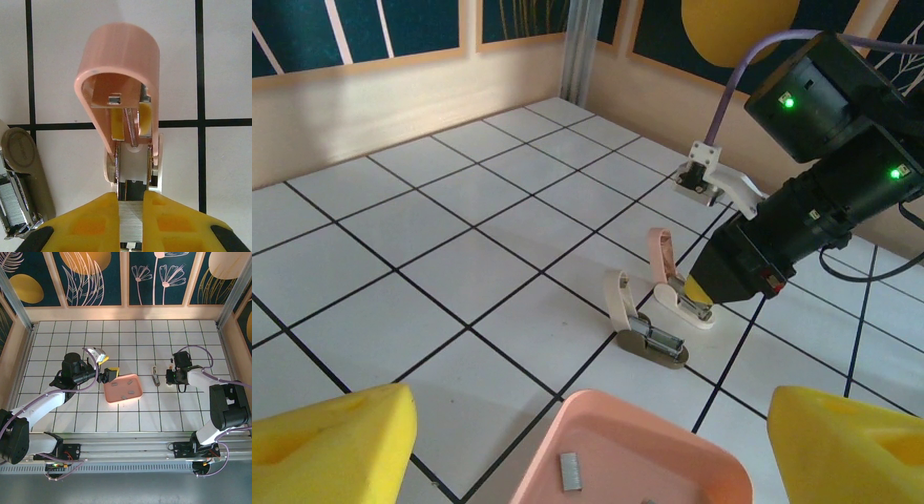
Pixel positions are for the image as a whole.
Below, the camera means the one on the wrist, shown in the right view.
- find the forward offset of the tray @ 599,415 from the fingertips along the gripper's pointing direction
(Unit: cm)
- 14.8 cm
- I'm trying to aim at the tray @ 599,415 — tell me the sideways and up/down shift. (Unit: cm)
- right 0.7 cm; down 16.5 cm
